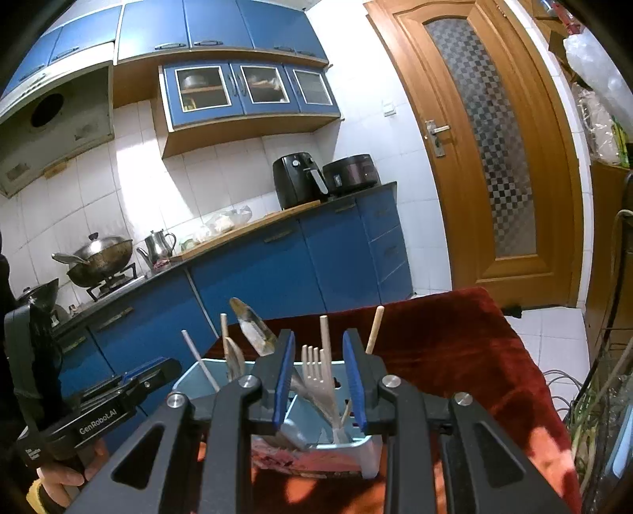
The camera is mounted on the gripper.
Query: From the camera, how far is the spot at (400, 184), in inches? Answer in a sentence.
Result: That's 53.3 in.
Query: Estimate the depth separation of the white chopstick at pixel (199, 361) relative to the spot at (210, 403). [inches] Tell me briefly.
Result: Approximately 6.6 in.
Query: In this picture, how far from the camera is the spot at (220, 324), in inches? Answer in a sentence.
Result: Its depth is about 29.4 in.
Query: Could you estimate how far the spot at (400, 154) is from the camera, in inches? Tell me briefly.
Result: About 49.5 in.
Query: Please compute the straight-line distance between the spot at (472, 314) and the spot at (210, 403). [inches] Tell me briefly.
Result: About 14.6 in, straight-line.
